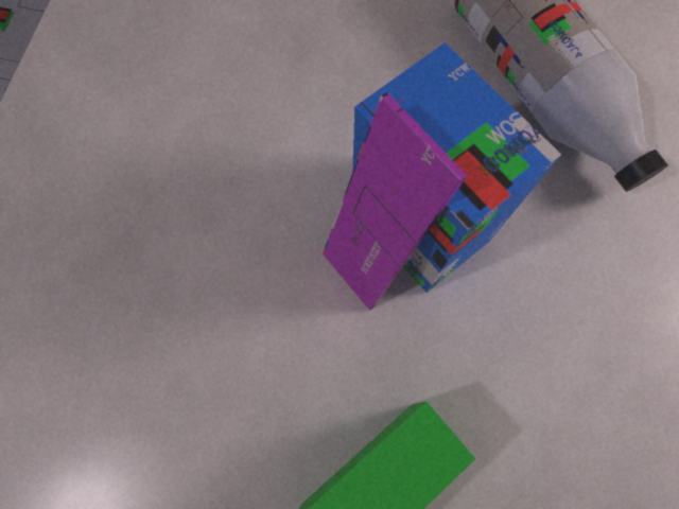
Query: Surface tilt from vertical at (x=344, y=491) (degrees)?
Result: about 90°
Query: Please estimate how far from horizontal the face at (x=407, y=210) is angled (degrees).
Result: about 75°
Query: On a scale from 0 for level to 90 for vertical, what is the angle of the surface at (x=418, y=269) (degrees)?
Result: about 90°
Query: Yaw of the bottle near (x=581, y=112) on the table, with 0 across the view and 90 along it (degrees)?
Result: about 62°
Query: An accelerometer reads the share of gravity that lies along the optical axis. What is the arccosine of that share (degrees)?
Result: about 17°
